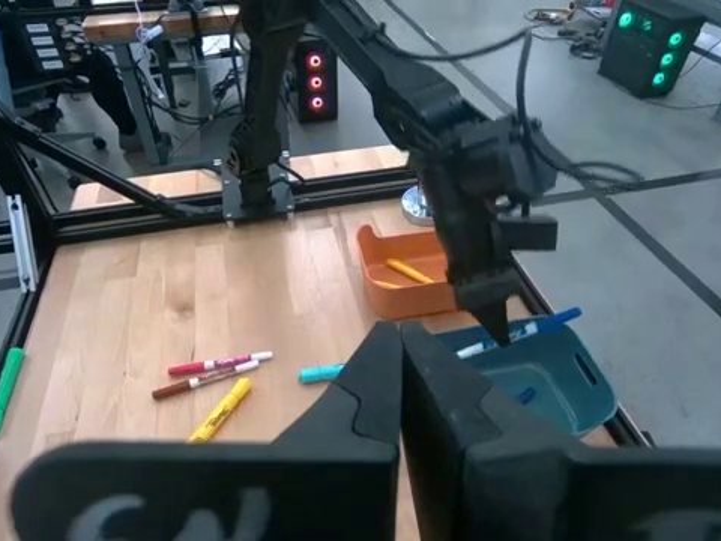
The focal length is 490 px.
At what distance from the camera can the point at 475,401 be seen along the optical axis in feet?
0.224

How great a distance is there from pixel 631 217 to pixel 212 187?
200.2 centimetres

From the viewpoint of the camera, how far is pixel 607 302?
1.828m

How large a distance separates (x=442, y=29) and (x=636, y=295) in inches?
120.60

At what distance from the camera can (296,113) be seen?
278.7cm

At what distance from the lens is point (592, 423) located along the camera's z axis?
20.56 inches

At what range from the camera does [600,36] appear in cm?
370.0

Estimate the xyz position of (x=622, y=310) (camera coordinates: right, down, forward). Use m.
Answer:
(0.962, 0.146, 1.803)

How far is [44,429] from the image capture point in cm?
55.8

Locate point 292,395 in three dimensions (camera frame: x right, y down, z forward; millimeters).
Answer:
(-86, 155, 599)

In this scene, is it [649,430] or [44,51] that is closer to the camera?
[649,430]

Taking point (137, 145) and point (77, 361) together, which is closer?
point (77, 361)

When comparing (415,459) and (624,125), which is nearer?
(415,459)

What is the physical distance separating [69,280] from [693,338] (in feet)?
6.198

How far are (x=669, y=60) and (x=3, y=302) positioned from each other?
3.737 meters

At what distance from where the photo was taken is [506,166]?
40.9cm

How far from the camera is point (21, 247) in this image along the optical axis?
2.374 ft
